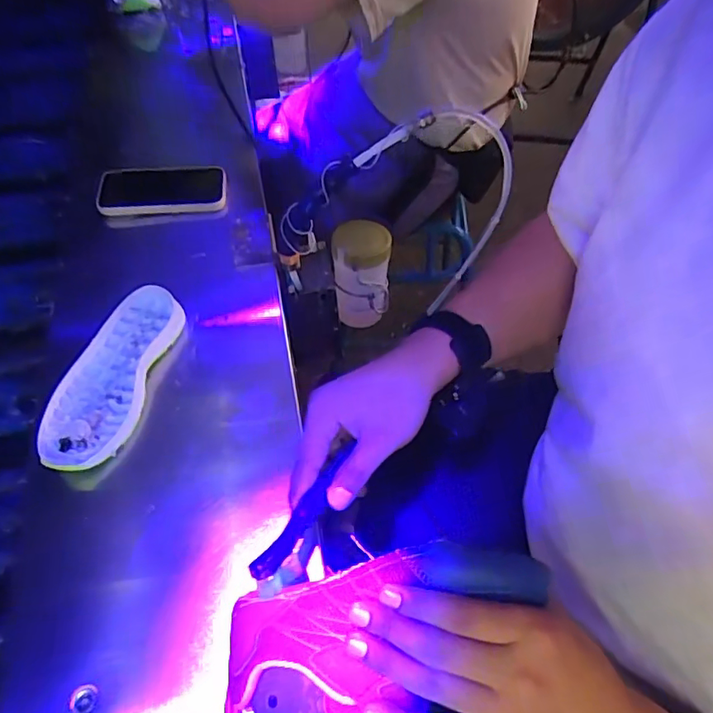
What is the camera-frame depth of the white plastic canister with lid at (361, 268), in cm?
68.9
